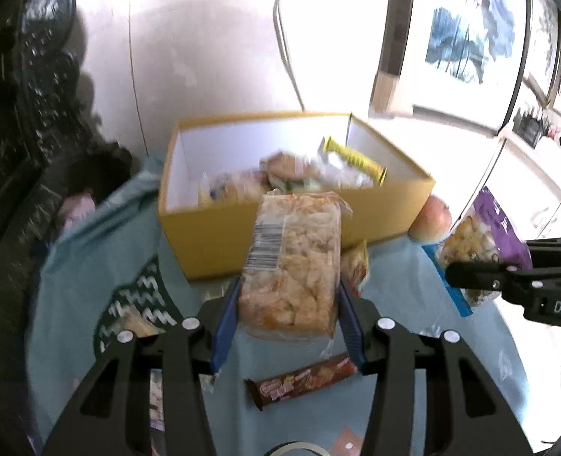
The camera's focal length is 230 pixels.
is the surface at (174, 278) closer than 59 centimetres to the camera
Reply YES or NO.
YES.
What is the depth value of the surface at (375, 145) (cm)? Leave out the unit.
35.0
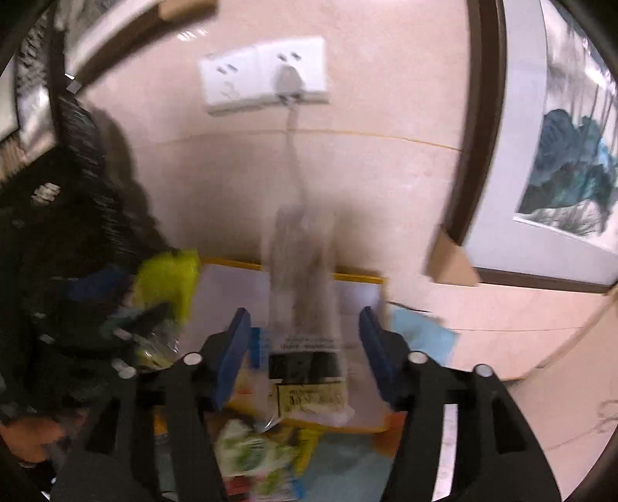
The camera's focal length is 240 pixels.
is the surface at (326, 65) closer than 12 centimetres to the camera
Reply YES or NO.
NO.
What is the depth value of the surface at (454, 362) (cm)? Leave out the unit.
59.5
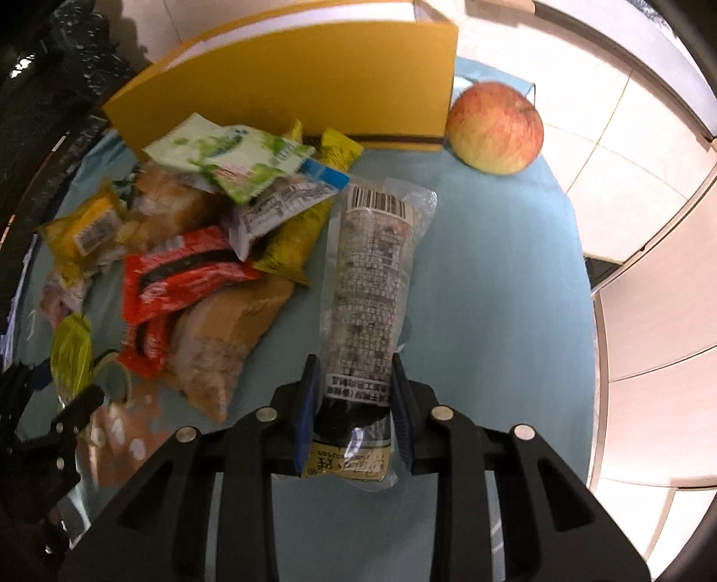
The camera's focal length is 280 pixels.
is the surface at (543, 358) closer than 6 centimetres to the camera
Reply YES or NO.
NO.
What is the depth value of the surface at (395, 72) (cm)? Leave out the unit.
14.3
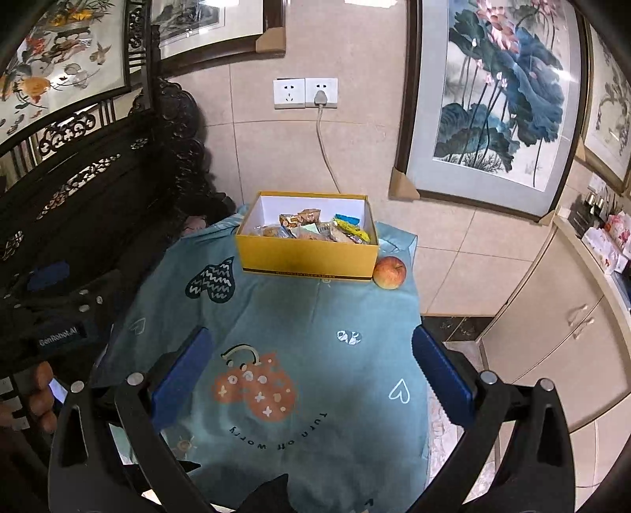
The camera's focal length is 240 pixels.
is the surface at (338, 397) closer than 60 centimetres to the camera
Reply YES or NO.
YES.
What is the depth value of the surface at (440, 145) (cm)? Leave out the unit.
54.7
